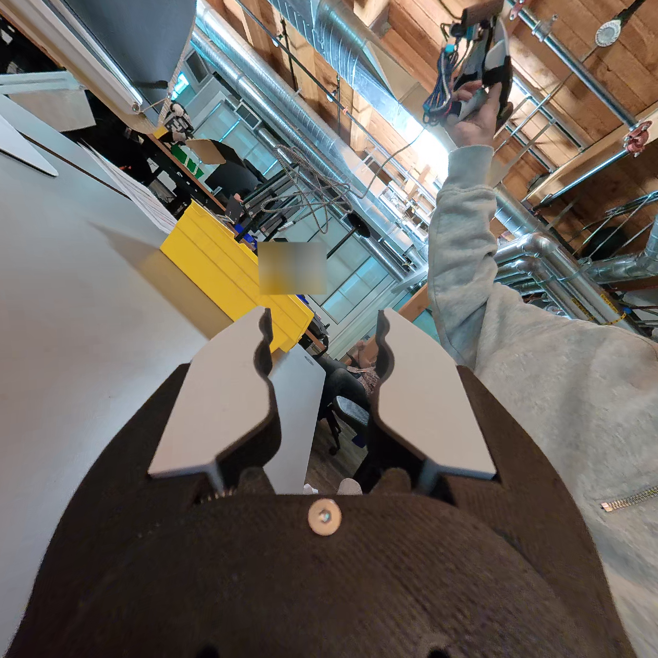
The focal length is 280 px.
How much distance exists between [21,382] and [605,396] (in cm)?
45.6

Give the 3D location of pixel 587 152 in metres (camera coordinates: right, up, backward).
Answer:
(2.120, 1.449, -2.264)

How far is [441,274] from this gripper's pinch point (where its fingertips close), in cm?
44.9

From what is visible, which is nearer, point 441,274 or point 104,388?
point 104,388

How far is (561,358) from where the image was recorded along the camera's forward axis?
0.34m

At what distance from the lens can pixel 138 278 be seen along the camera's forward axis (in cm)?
32.5

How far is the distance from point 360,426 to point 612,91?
3.12 metres

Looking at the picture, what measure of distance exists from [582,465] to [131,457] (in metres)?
0.35

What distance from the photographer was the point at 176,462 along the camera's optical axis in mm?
63

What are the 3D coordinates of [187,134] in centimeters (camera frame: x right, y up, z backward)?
(-151.4, 208.8, -296.3)

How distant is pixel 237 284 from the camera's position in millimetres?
475

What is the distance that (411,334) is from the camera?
104 millimetres

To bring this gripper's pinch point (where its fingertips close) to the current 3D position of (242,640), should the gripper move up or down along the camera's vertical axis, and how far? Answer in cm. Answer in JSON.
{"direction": "down", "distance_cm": 5.2}

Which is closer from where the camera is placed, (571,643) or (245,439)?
(571,643)

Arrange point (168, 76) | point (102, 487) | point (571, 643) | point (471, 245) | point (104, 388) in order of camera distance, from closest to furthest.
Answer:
point (571, 643) < point (102, 487) < point (104, 388) < point (168, 76) < point (471, 245)

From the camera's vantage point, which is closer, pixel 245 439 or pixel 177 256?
pixel 245 439

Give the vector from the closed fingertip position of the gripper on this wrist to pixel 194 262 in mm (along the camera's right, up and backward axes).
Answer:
(-229, 105, -330)

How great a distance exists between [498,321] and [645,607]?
358 mm

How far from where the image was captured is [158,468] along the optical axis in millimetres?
61

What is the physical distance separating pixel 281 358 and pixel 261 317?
44.1 centimetres

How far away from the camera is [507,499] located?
0.06 m

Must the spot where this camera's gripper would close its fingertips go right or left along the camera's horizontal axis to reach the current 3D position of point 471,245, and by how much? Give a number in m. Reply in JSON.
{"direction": "right", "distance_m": 0.264}

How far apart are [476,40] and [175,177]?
255.2 cm

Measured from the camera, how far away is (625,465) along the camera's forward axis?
9.18 inches

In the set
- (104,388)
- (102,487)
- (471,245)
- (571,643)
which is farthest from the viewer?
(471,245)

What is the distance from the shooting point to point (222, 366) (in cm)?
9.0

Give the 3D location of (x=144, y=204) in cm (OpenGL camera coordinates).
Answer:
(-43.6, 29.4, -65.2)
